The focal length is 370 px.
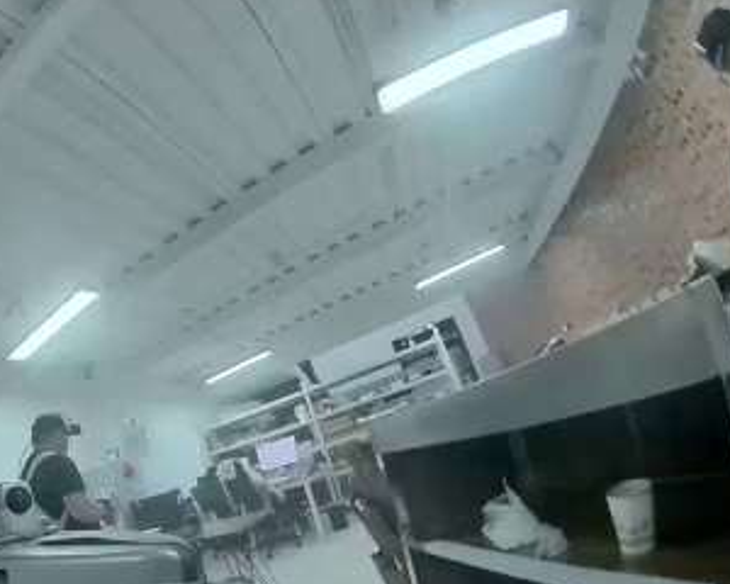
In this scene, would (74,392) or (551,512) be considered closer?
(551,512)

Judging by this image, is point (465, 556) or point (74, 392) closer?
point (465, 556)

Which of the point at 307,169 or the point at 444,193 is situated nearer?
the point at 307,169

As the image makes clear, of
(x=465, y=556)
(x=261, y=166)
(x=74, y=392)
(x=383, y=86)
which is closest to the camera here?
(x=465, y=556)

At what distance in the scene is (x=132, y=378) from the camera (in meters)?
3.60

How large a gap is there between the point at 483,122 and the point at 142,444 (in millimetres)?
4259

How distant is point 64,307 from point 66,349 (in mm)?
1378

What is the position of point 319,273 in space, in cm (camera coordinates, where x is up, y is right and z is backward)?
(17.7, -41.3, -359.9)

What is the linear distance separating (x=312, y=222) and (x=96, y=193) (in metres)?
1.68

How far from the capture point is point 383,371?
4160 millimetres

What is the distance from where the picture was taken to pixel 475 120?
9.236ft

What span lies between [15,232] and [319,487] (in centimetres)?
369.8

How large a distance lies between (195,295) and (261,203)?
128.5cm

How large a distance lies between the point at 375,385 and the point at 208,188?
2.72 metres

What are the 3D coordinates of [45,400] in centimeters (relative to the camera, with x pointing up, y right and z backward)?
(-91.2, -304.5, -255.8)

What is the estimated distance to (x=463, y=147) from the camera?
3042 millimetres

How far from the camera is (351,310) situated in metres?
4.44

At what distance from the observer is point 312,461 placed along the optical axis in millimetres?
3739

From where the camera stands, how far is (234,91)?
1.81 m

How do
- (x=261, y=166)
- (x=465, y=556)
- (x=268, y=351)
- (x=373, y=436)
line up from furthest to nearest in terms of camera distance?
(x=268, y=351)
(x=261, y=166)
(x=373, y=436)
(x=465, y=556)

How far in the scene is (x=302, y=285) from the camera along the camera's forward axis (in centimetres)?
366.9

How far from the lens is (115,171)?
1.77 metres

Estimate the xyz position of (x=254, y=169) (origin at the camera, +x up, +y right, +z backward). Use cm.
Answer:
(80.8, -65.4, -235.1)
